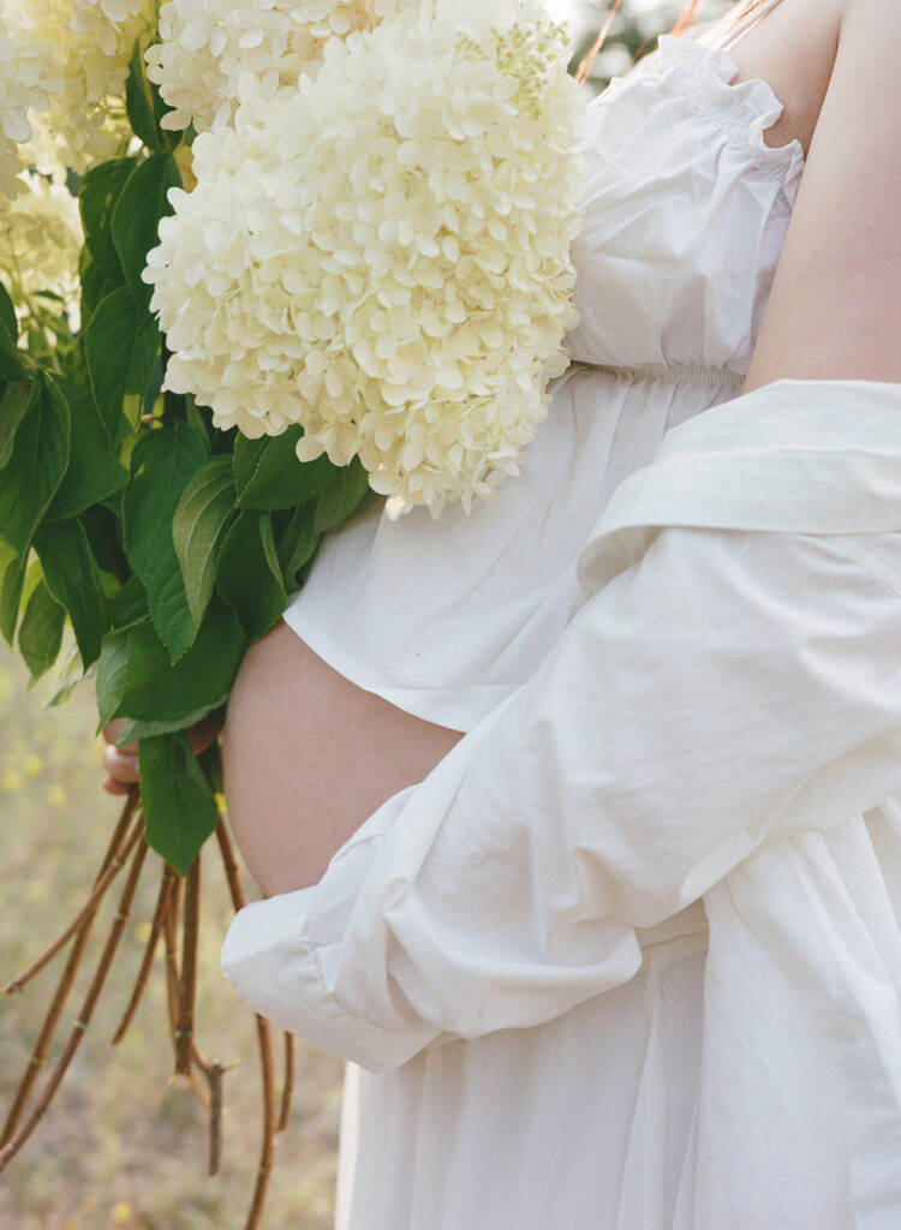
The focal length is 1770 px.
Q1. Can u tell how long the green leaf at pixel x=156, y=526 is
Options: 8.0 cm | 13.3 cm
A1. 13.3 cm

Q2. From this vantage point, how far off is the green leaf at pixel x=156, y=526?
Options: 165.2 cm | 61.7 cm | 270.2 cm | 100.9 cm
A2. 100.9 cm

